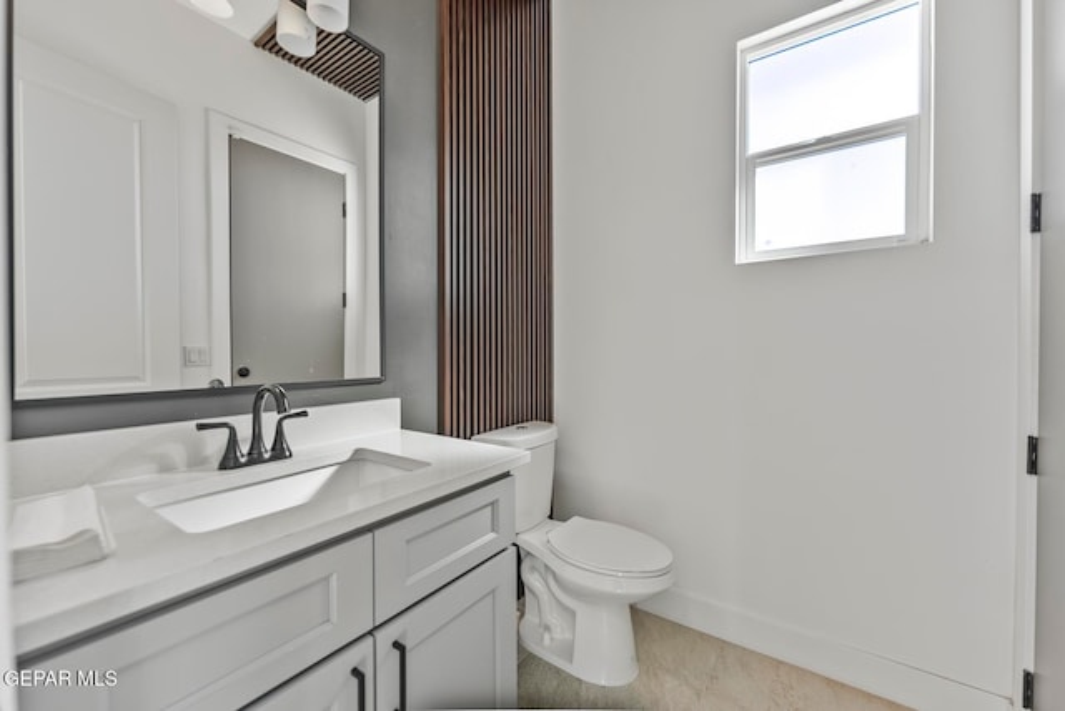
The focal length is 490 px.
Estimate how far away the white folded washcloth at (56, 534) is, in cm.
76.4
